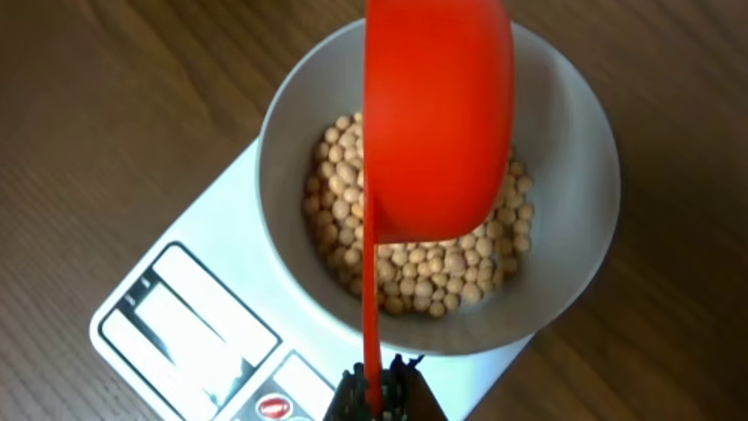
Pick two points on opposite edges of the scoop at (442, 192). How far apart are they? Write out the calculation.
True size ~ 2.8 cm
Endpoints: (366, 191), (498, 193)
Size in pixels = sqrt((498 - 366)**2 + (193 - 191)**2) = 132 px
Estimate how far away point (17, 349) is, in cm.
23.4
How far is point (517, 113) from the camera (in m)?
0.199
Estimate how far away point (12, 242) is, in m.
0.245
